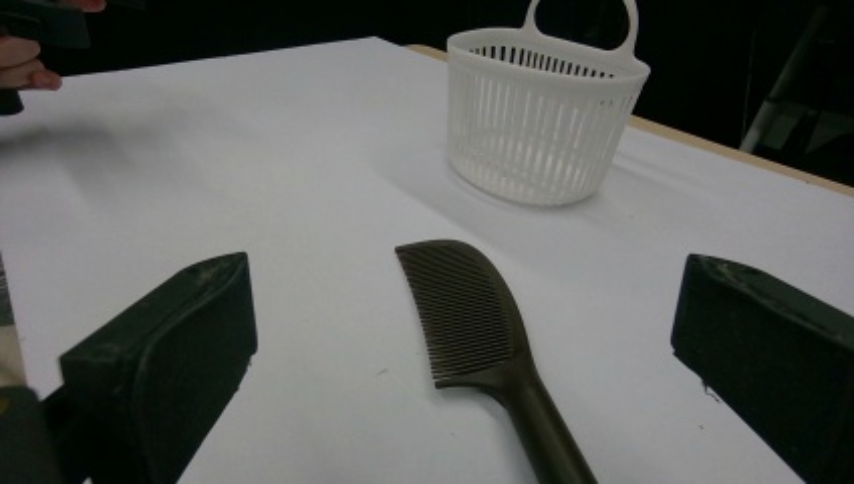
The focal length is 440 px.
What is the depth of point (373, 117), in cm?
44.1
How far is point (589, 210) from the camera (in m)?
0.32
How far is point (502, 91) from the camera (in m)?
0.28
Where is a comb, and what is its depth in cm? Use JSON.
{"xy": [474, 319], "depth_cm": 21.7}
